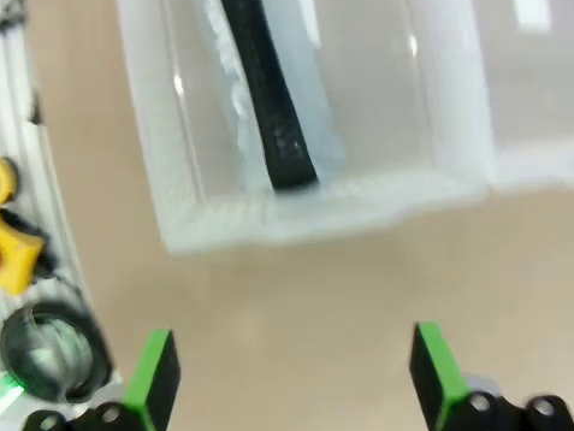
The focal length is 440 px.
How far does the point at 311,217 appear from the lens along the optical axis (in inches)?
10.74

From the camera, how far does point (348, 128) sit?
12.97 inches

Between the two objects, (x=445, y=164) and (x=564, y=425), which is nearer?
(x=564, y=425)

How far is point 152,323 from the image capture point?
367 millimetres

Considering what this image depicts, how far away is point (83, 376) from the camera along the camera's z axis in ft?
1.66

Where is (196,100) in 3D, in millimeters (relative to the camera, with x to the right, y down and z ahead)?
(-69, -88, 323)

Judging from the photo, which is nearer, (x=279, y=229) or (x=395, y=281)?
(x=279, y=229)

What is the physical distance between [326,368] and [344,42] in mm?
279

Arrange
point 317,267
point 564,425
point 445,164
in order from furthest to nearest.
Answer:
1. point 317,267
2. point 445,164
3. point 564,425

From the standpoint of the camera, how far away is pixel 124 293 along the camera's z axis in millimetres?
361

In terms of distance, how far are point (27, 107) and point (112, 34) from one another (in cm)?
22.3

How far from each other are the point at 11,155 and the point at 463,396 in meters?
0.54

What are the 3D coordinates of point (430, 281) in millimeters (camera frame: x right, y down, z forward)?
(123, 57, 361)

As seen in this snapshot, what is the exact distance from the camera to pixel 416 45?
1.026ft

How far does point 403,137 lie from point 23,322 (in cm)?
50.5

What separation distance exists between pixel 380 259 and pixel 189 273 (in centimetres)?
15.9

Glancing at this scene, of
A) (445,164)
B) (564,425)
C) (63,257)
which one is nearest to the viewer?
(564,425)

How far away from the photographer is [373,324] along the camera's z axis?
0.37 metres

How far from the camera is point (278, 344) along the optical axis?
0.37 meters

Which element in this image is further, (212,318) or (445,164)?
(212,318)

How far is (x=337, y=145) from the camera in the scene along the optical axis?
332 mm

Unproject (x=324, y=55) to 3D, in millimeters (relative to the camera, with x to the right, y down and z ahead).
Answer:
(28, -121, 317)

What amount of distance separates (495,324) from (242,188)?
264mm
